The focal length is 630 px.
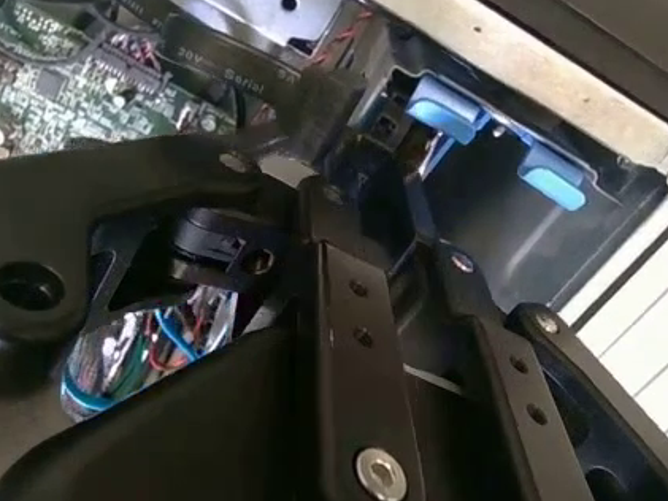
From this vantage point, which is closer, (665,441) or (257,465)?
(257,465)

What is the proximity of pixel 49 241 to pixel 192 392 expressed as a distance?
0.081ft

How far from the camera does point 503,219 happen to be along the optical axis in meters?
0.21

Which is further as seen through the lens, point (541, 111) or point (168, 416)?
point (541, 111)

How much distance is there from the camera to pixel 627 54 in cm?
12.3

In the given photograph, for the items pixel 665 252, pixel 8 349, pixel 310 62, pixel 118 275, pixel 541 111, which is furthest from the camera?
pixel 665 252

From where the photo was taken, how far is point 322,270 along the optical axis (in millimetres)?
96

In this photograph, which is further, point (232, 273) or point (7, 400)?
point (232, 273)

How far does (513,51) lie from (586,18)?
0.050 feet

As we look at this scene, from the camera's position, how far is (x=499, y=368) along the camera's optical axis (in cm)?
9.3

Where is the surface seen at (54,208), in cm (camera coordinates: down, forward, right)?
(-0.5, 8.0, -3.6)

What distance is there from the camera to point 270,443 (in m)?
0.07

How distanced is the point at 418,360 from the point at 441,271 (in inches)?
0.69

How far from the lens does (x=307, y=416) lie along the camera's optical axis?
0.243 ft

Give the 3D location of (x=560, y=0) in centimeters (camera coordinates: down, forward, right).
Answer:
(-4.8, 11.8, 4.4)

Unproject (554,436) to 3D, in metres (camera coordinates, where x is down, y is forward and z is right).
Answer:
(0.025, 0.085, 0.029)

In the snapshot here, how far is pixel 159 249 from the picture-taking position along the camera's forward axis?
104mm

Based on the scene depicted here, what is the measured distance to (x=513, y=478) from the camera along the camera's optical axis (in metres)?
0.08

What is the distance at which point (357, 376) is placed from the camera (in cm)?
7.9

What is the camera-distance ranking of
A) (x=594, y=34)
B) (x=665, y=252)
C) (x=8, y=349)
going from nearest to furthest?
1. (x=8, y=349)
2. (x=594, y=34)
3. (x=665, y=252)

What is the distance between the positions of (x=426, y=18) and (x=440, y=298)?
5.5 cm

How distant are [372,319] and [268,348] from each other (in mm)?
15

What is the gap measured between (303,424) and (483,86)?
99mm
